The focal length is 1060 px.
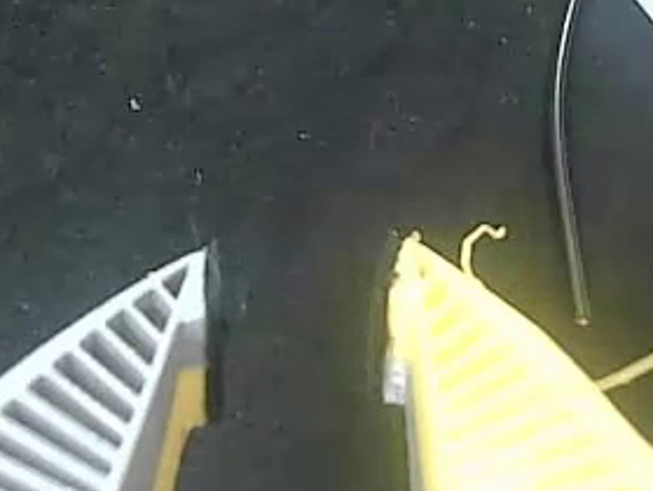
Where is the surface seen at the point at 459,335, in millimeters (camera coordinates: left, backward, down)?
(-14, -116, 10)

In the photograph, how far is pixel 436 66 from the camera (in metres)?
0.176

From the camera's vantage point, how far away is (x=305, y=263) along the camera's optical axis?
16.8 cm

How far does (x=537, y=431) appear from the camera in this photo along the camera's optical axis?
0.101m

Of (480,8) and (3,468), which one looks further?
(480,8)

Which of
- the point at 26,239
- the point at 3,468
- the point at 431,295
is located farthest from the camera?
the point at 26,239

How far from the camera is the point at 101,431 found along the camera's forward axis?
98mm

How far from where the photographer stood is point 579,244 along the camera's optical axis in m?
0.171

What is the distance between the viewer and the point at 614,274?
0.172m

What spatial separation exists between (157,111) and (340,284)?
0.133 ft

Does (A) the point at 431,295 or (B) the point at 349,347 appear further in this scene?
(B) the point at 349,347

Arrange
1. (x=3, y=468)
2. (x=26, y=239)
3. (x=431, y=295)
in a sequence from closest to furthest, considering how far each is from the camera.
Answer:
(x=3, y=468), (x=431, y=295), (x=26, y=239)

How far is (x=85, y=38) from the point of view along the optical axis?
172 millimetres

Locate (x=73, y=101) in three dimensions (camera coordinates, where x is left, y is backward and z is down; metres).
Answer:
(0.041, -0.170, -0.023)

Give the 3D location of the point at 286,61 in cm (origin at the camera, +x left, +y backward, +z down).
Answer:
(0.7, -17.4, -3.0)

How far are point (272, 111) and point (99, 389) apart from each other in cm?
7.9

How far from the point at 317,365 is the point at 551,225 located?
4.4cm

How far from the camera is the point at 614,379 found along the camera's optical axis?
168 mm

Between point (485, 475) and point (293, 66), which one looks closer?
point (485, 475)

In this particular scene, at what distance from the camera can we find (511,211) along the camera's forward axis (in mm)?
172

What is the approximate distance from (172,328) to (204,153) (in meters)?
0.064

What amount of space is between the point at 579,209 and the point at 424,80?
33 mm
